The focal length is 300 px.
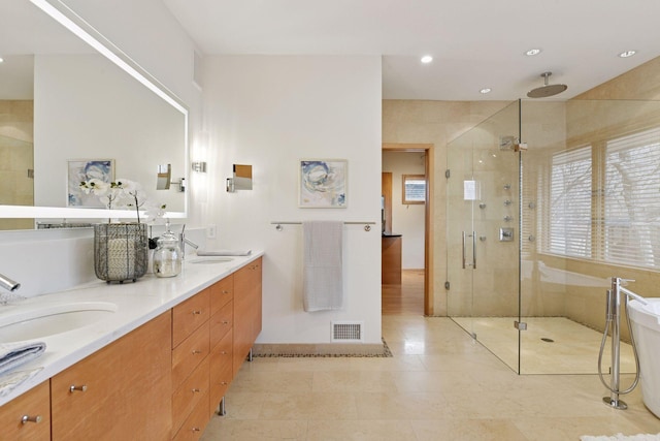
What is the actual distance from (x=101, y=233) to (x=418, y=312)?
334cm

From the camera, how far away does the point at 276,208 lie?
260 centimetres

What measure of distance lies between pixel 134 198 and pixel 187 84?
3.80 feet

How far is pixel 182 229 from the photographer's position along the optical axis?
2.25 meters

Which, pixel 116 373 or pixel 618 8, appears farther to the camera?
pixel 618 8

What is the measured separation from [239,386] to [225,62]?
2559 mm

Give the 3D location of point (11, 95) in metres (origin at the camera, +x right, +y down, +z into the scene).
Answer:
(-1.13, -0.44, 1.08)

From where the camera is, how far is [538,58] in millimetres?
2666

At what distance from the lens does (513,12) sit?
2.07 metres

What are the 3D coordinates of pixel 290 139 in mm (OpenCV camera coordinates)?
(-340, -688, 2602)

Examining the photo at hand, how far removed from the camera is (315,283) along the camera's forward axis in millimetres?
2496

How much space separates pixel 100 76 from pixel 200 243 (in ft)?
4.45

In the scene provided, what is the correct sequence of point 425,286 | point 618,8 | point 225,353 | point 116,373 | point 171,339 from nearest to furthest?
point 116,373, point 171,339, point 225,353, point 618,8, point 425,286

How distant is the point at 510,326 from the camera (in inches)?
111

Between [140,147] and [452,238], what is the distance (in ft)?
10.4

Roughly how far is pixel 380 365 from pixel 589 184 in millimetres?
2546

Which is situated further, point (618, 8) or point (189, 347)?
point (618, 8)

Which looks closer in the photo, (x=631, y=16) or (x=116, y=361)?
(x=116, y=361)

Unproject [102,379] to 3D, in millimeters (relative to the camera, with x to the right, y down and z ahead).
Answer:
(-570, 398, 762)

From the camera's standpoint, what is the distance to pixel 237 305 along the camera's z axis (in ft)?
6.23

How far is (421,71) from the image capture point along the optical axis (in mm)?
2895

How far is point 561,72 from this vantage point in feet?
9.55

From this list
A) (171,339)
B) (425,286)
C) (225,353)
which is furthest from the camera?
(425,286)
